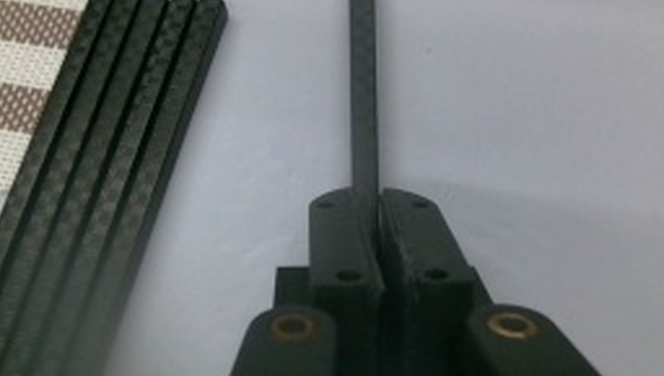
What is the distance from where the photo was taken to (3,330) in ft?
0.347

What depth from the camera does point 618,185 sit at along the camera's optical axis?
11.5 cm

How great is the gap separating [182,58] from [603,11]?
0.096 metres

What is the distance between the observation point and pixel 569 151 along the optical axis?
0.118m

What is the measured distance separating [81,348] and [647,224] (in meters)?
0.112

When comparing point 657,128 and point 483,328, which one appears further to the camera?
point 657,128

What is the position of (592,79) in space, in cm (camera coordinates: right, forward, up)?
(5.7, 12.4, 2.4)

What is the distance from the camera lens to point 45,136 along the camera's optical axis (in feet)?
0.393

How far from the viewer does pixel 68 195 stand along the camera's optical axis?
115mm

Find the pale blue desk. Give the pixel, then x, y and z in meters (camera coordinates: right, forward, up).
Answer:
[571,89], at (0.052, 0.124, 0.021)

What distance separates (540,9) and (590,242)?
5.6 cm

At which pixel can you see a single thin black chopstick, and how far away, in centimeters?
(361,60), 12.6 centimeters

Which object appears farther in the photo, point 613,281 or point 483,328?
point 613,281

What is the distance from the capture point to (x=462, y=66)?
0.127 metres

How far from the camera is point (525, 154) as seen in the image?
0.119 m

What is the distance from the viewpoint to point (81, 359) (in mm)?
103

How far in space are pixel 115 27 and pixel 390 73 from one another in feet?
0.210

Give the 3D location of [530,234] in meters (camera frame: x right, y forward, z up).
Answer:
(0.039, 0.112, -0.009)
